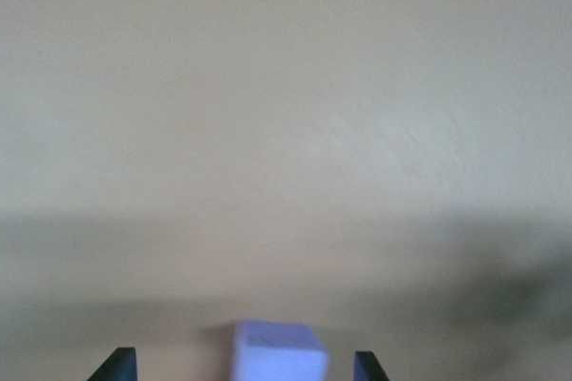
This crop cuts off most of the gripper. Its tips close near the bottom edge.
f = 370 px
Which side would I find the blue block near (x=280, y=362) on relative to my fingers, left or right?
Right.

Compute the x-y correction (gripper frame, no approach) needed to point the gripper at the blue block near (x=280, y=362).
0.018 m to the right / 0.036 m down.

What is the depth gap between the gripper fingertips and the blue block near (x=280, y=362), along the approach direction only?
About 0.086 m.

